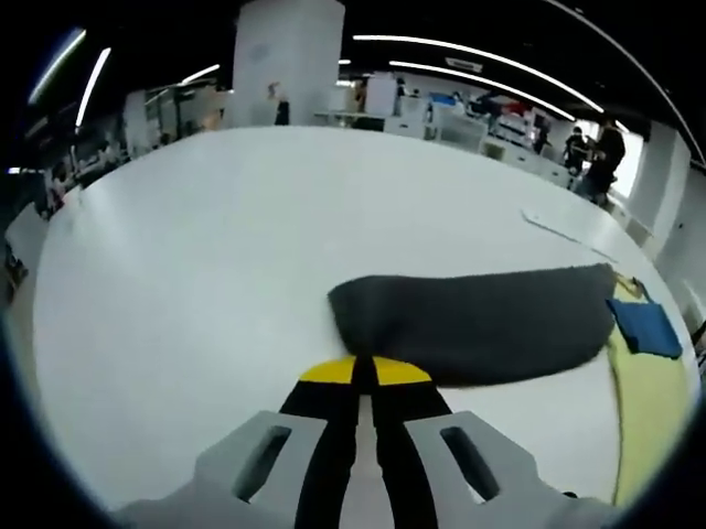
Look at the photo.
pixel [346, 110] vs pixel [527, 136], which is further away
Answer in a sentence.
Between pixel [346, 110] and pixel [527, 136], the object deeper in the scene is pixel [527, 136].

I'd like the distance from the camera to pixel [516, 323]. (Unit: metres) Answer in a sentence.
The camera is separated from pixel [516, 323] by 0.15 m.

Tell me if pixel [466, 101] is beyond 12 m from the camera. Answer yes or no.
no

How far from the camera would you say pixel [391, 219] is in metres? Answer in a sentence.
Pixel [391, 219] has a depth from the camera of 0.27 m.

From this vantage point, how far off is pixel [246, 106] in metres? Answer in a sentence.
The depth of pixel [246, 106] is 2.07 m.

i need the depth for pixel [447, 412]
(Unit: metres) Answer in a sentence.
Relative to the camera, pixel [447, 412] sits at a depth of 0.06 m.

